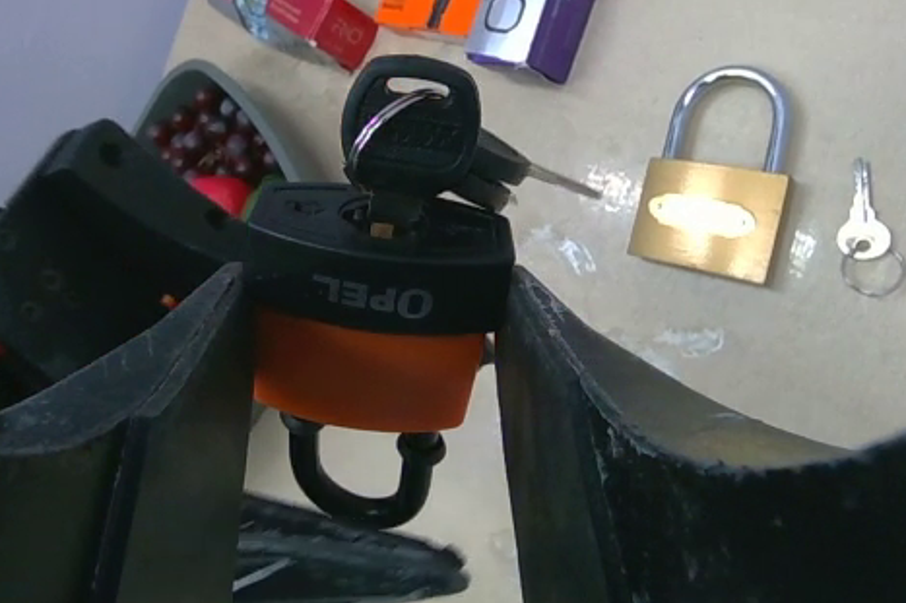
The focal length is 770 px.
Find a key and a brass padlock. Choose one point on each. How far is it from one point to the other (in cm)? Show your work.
Key: pixel (864, 237), depth: about 32.1 cm
Brass padlock: pixel (709, 218), depth: about 35.1 cm
Gap in the image plane: about 5.4 cm
Depth gap = 35.1 - 32.1 = 3.0 cm
Straight-line distance = sqrt(gap in the image plane^2 + depth gap^2) = sqrt(5.4^2 + 3.0^2) = 6.2 cm
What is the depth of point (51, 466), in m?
0.052
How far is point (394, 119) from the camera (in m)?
0.124
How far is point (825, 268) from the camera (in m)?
0.330
